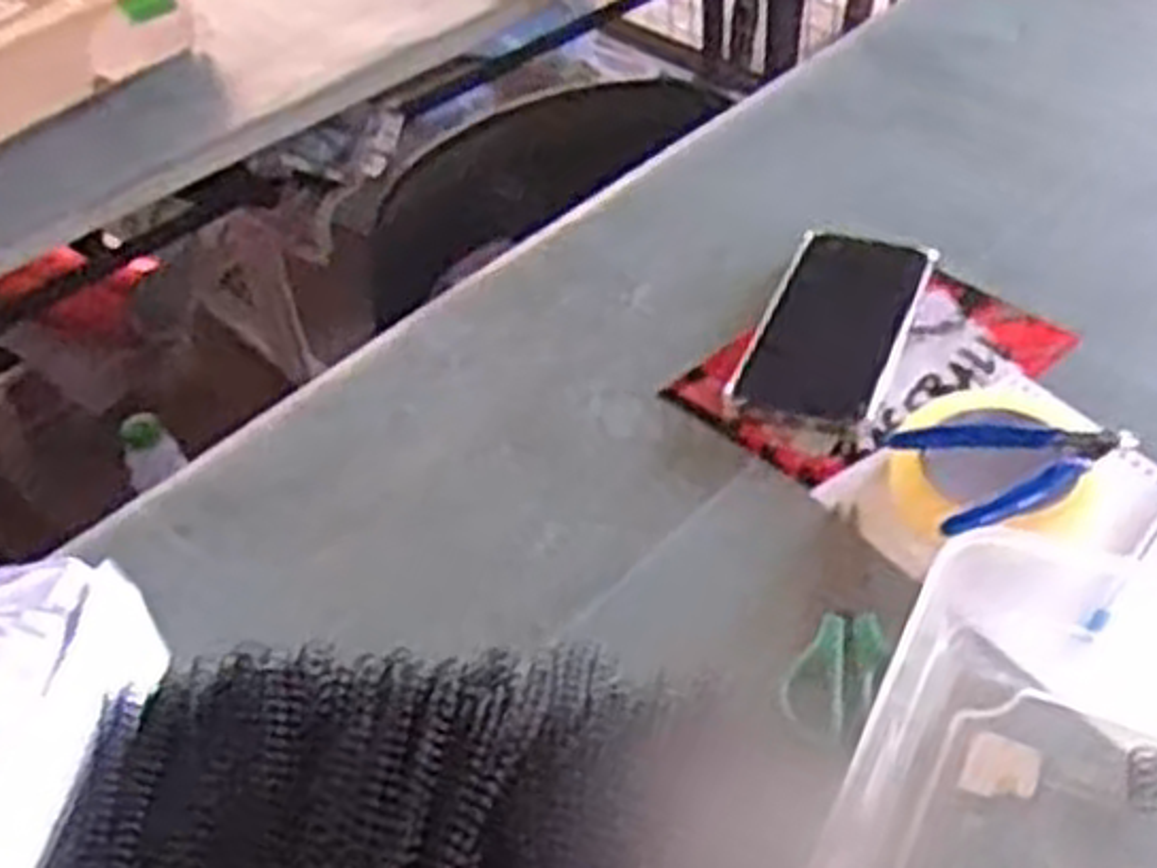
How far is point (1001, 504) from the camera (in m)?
0.716
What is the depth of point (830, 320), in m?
0.820
